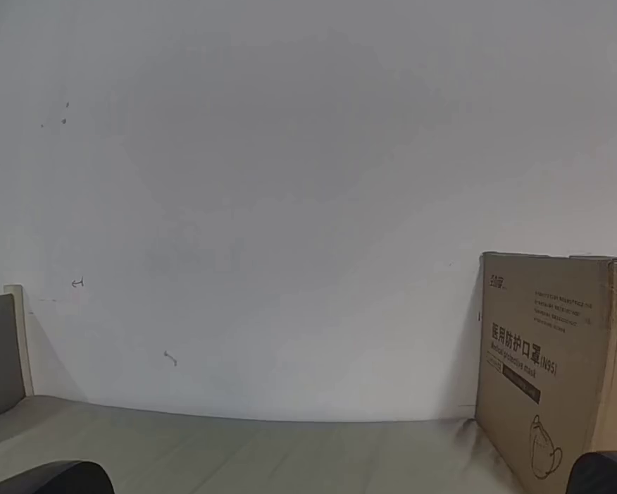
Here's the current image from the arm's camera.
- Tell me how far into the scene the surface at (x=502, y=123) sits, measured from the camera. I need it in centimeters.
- 107.3 cm
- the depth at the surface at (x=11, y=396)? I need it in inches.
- 41.5 in
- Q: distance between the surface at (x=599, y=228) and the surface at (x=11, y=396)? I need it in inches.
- 78.8 in
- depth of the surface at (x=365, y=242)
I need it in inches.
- 43.7 in
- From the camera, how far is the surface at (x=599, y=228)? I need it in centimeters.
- 104.6 cm
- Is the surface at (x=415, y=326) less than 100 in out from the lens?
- yes
